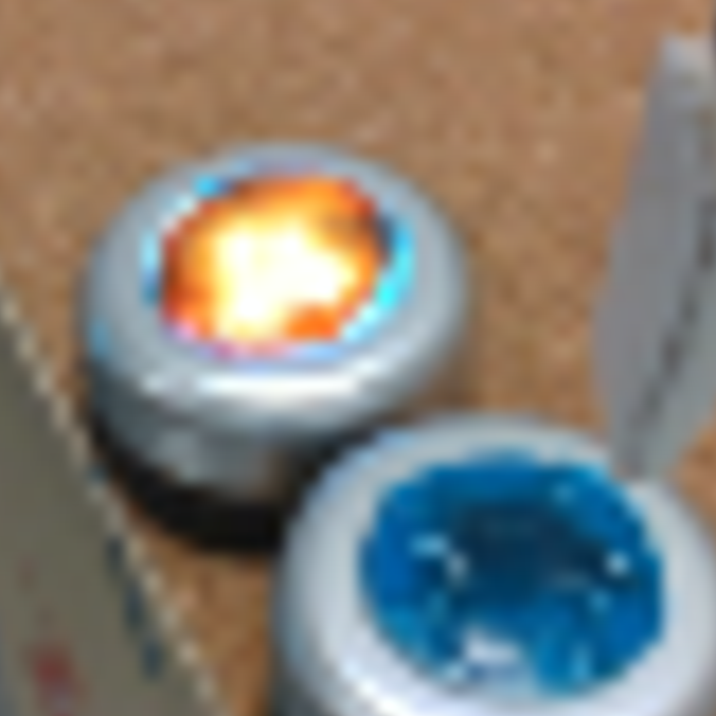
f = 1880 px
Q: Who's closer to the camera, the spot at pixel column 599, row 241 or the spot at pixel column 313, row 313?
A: When the spot at pixel column 599, row 241 and the spot at pixel column 313, row 313 are compared by distance to the camera, the closer is the spot at pixel column 313, row 313.
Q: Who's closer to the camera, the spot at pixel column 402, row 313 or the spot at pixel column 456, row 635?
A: When the spot at pixel column 402, row 313 and the spot at pixel column 456, row 635 are compared by distance to the camera, the closer is the spot at pixel column 456, row 635.
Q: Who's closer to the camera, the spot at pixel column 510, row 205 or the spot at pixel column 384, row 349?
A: When the spot at pixel column 510, row 205 and the spot at pixel column 384, row 349 are compared by distance to the camera, the closer is the spot at pixel column 384, row 349.
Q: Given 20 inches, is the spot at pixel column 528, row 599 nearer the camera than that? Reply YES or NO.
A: YES.
